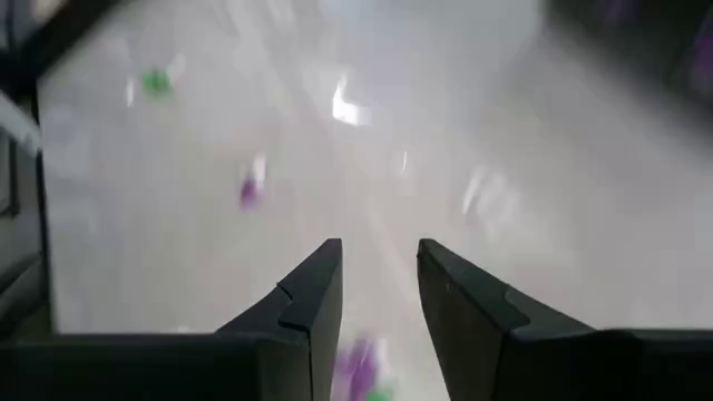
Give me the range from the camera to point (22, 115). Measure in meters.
0.448m.
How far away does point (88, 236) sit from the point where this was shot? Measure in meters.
0.366m.
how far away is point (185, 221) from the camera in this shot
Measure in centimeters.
31.5cm.
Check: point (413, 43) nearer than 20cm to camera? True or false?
False.
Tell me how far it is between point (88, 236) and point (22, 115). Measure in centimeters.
21.8cm.
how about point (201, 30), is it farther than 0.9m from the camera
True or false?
False.
